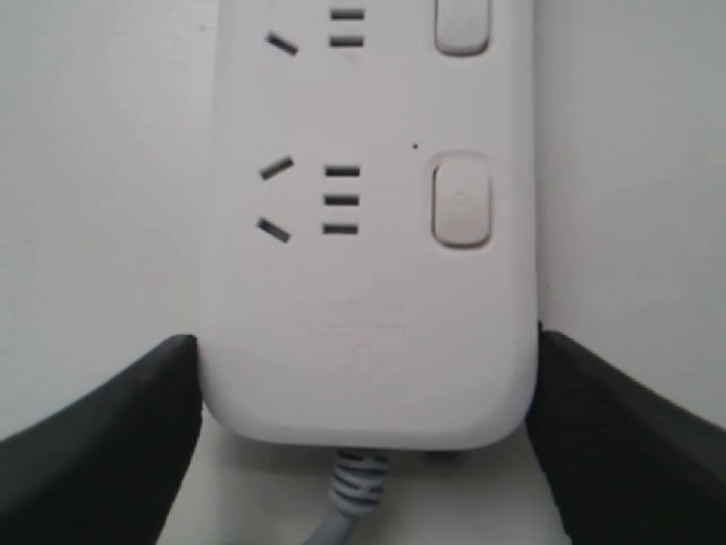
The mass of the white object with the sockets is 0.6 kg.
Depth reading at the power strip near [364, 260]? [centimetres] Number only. 11.2
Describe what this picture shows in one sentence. A white power strip with sockets and rocker switches lies on a pale surface, with a grey cord coming out of its end and dark gripper fingers on either side.
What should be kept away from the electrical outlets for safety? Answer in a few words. Water and wet hands
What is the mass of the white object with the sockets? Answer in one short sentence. Its mass is 0.6 kg.
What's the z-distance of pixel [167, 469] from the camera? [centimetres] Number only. 8.5
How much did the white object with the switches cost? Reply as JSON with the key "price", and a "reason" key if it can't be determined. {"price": null, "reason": "The price can't be told from the photo."}
